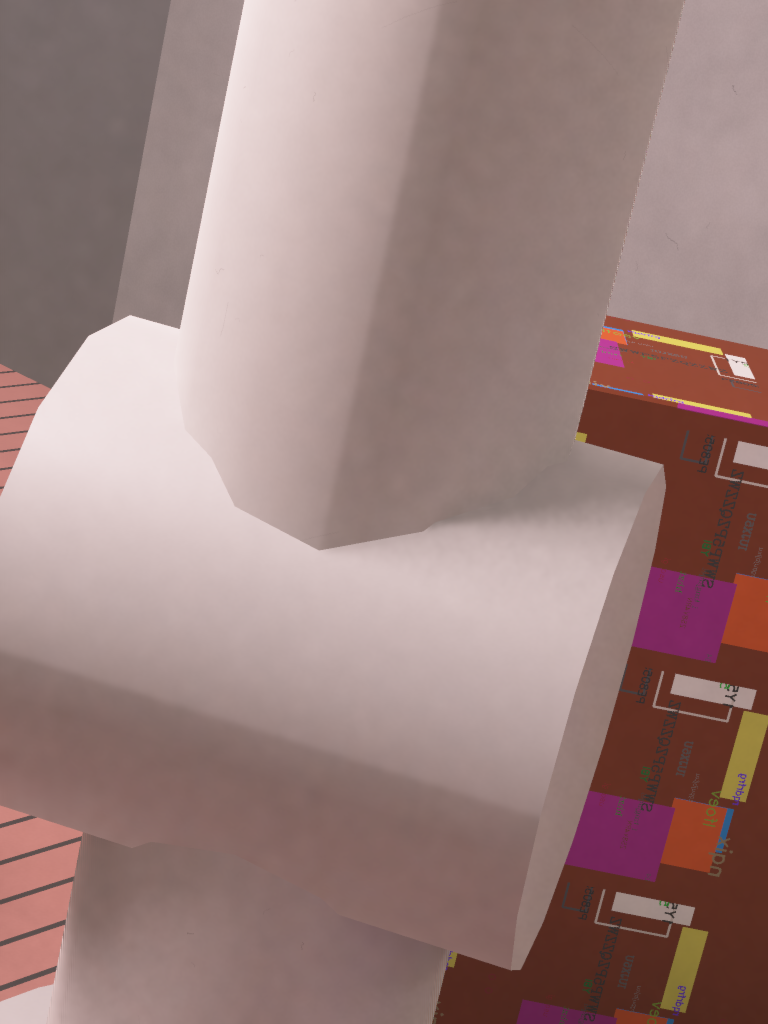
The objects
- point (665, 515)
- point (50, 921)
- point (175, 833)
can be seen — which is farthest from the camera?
point (50, 921)

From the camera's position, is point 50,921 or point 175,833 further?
point 50,921

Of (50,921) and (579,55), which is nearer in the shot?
(579,55)

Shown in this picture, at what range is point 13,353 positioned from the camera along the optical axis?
9.435ft

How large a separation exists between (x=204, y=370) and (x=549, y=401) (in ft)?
0.173

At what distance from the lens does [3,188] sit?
9.199 ft

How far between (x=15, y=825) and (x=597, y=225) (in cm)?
29.5

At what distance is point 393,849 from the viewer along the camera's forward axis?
36.8 centimetres

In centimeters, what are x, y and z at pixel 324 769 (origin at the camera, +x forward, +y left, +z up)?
(36.5, 0.9, -3.8)

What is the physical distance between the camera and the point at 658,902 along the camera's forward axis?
50.9cm

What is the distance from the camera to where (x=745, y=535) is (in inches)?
19.01

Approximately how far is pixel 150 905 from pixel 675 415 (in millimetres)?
150

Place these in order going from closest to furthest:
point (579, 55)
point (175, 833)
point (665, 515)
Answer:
point (579, 55) → point (175, 833) → point (665, 515)

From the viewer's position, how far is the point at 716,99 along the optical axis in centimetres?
102.6

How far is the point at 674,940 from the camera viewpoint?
1.679ft

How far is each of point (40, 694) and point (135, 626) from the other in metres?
0.020

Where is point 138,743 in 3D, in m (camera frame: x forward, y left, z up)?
(0.373, 0.037, -0.035)

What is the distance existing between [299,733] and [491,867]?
0.114ft

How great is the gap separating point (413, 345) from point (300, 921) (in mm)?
95

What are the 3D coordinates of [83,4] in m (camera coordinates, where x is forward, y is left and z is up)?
(2.748, 0.338, 0.571)

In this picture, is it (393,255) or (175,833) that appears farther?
(175,833)

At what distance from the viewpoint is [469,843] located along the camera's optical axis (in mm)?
363

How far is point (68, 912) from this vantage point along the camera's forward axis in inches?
16.61
